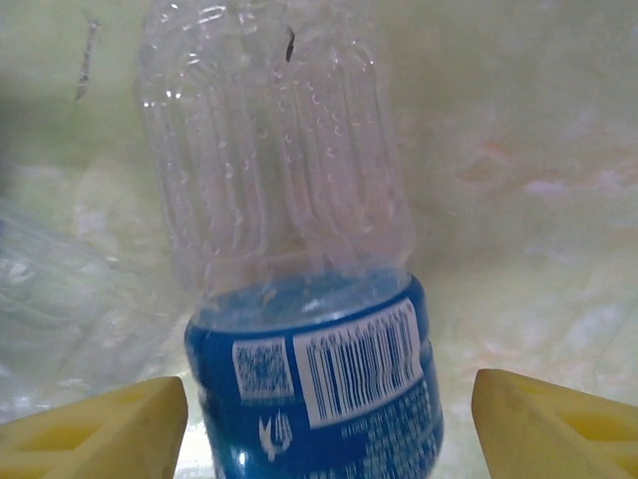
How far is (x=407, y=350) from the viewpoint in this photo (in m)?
0.085

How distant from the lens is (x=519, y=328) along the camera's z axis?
0.469 feet

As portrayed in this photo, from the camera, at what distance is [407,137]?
0.444 ft

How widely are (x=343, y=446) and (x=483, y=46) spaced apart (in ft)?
0.434

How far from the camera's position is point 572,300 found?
14.2 centimetres

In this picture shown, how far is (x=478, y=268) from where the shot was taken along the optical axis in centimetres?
14.0

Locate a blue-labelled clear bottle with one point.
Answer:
(314, 390)

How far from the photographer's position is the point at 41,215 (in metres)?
0.135

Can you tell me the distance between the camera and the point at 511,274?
0.462 feet

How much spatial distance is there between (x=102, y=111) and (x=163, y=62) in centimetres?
2.7

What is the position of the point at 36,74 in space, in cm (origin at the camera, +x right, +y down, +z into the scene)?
(-9.7, -5.6, 13.0)

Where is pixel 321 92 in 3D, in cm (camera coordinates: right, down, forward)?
(0.0, -5.1, 13.3)

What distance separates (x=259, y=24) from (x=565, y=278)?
0.141m

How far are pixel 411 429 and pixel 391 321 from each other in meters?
0.025

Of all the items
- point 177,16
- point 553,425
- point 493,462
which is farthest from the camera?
point 177,16

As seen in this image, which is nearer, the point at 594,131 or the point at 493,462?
the point at 493,462

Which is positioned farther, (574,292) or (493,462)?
(574,292)

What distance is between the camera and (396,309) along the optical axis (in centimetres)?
8.4
